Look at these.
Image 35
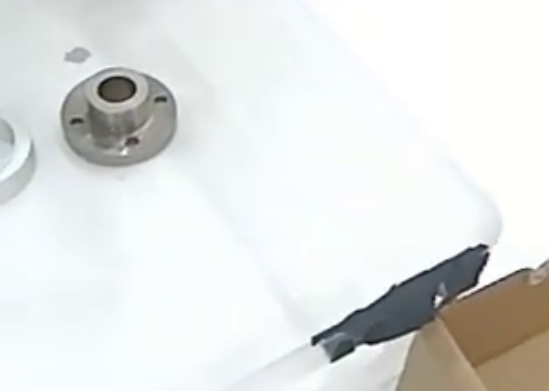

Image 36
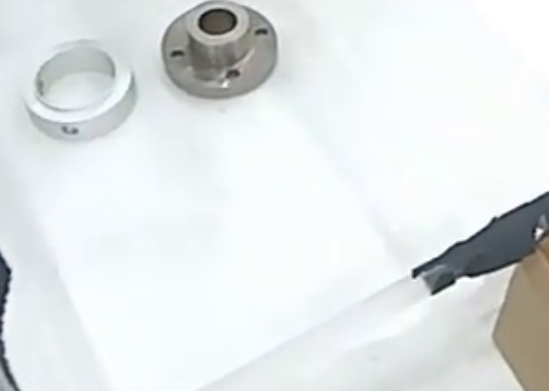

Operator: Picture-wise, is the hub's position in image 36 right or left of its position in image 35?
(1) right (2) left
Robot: (1) right
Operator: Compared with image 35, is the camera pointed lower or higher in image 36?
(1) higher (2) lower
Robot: (2) lower
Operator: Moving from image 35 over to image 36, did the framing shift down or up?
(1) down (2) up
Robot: (1) down
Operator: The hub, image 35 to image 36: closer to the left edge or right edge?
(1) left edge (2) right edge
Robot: (2) right edge
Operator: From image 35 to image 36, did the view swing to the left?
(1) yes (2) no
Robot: (1) yes
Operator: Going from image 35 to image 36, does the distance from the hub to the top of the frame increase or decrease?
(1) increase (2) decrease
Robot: (2) decrease
